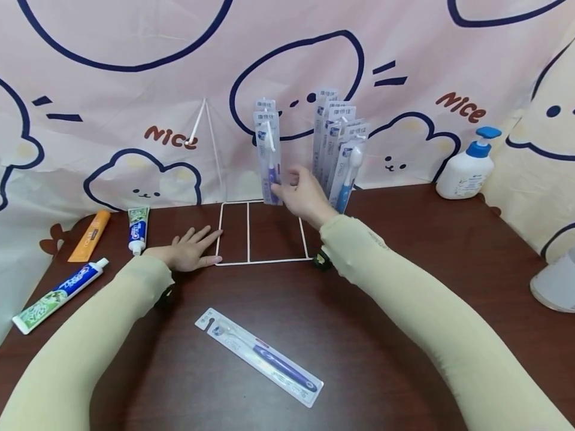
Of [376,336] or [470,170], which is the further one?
[470,170]

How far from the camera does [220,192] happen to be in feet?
2.315

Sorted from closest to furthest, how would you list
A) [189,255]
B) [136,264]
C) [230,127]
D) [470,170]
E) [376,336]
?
1. [136,264]
2. [376,336]
3. [189,255]
4. [230,127]
5. [470,170]

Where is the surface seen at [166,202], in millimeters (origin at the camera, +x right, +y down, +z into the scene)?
(-302, -37, 696)

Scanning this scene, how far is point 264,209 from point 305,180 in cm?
25.3

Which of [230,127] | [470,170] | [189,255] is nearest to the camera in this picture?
[189,255]

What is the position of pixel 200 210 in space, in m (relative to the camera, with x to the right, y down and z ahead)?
(-0.220, -0.014, 0.710)

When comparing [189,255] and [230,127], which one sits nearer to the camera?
[189,255]

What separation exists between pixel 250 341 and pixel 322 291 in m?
0.165

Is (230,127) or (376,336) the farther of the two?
(230,127)

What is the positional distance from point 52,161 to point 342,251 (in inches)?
22.61

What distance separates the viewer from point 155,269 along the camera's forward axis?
0.436 meters

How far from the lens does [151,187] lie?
648mm

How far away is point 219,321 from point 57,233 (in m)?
0.450

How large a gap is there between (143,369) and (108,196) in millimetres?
421

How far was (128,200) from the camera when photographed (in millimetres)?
663

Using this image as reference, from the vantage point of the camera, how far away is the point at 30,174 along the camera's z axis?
528 mm

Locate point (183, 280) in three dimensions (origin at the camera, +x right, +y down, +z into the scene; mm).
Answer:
(-205, 142, 552)

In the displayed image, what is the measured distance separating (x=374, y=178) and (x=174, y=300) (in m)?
0.572

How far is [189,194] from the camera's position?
0.675m

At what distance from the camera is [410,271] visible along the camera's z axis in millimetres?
365

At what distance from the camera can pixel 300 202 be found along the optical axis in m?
0.447

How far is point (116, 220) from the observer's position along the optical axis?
26.62 inches
